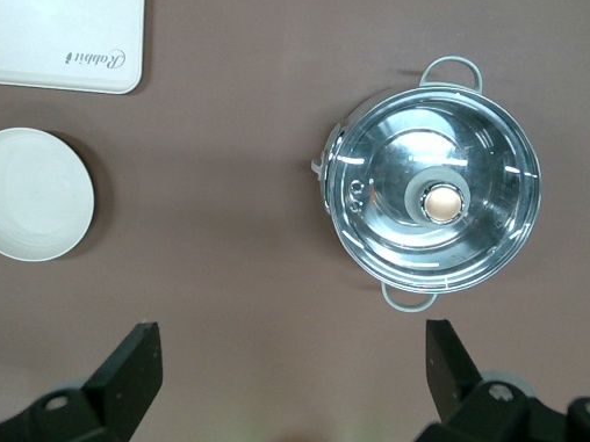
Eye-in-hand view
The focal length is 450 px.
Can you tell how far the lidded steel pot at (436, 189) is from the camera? 460 mm
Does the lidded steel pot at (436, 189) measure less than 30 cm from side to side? yes
